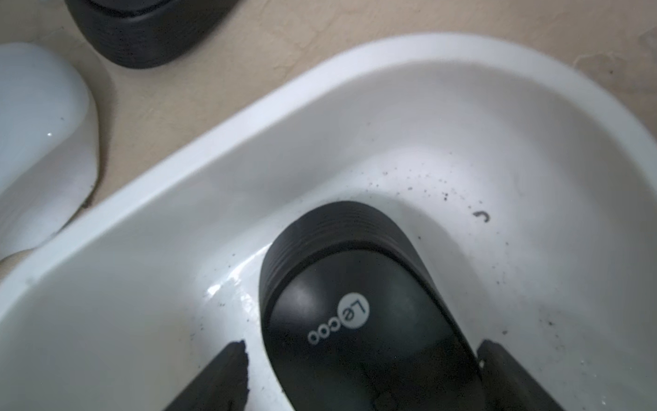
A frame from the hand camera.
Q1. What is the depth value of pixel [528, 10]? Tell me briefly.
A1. About 11.7 centimetres.

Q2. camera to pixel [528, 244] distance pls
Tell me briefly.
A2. Roughly 11.3 centimetres from the viewpoint.

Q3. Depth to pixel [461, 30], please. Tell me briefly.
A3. I'd say 12.3 centimetres.

